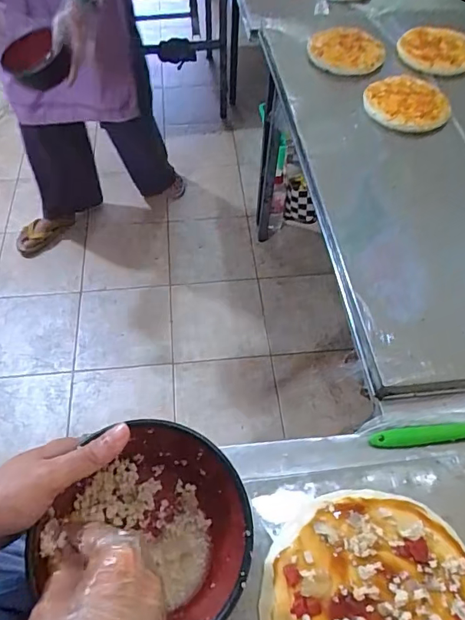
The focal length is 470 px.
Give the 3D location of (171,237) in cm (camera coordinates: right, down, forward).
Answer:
(-21.4, -25.2, 163.6)

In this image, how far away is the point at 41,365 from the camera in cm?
143.2

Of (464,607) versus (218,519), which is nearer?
(218,519)

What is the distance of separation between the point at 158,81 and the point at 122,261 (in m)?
0.86

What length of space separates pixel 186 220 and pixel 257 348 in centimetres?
54.9

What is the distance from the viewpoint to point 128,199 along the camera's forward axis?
194.3cm

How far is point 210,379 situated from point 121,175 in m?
0.94

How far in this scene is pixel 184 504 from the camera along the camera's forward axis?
371 millimetres

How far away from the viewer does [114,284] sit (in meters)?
1.59

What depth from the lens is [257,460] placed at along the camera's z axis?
54.2 cm

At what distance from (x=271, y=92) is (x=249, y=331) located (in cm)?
67.5

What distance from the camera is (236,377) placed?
139.6cm

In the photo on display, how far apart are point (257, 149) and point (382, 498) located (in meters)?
1.62

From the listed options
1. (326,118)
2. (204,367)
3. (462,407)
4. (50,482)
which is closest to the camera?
(50,482)

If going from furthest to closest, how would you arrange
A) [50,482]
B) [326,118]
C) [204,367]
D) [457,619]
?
[204,367] > [326,118] > [457,619] > [50,482]

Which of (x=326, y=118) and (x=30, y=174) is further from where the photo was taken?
(x=30, y=174)

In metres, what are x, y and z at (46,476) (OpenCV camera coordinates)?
(-0.116, 0.104, 0.290)

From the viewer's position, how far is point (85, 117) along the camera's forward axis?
129.8 cm

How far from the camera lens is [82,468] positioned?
0.30 m

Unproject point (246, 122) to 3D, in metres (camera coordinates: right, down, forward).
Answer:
(0.058, -0.777, 1.960)

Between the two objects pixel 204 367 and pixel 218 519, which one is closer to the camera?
pixel 218 519

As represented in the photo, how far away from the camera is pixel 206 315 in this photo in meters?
1.50

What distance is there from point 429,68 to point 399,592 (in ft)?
2.90
